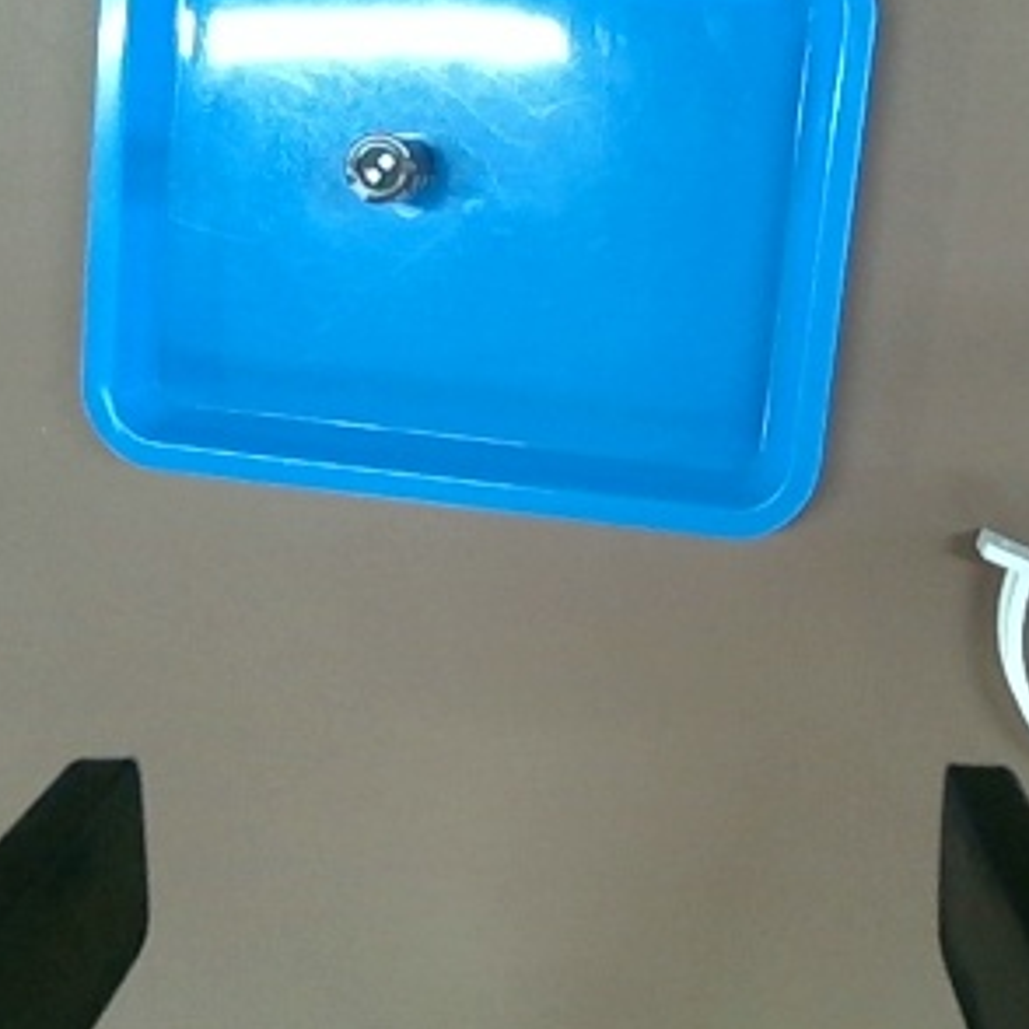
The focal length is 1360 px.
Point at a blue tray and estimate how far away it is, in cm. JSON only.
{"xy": [687, 246], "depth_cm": 61.0}
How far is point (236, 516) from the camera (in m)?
0.64
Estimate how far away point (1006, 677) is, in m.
0.63
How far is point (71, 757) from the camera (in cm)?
66.4
